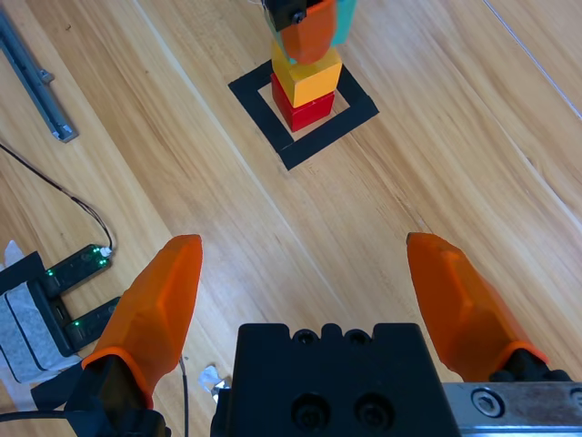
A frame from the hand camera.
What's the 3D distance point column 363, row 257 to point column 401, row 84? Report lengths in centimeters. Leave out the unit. 16.8
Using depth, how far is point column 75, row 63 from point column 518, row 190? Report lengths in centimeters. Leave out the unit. 43.3
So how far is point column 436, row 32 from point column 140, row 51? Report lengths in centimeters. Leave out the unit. 28.7
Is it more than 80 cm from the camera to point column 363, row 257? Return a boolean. false
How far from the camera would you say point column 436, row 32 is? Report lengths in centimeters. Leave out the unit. 34.3
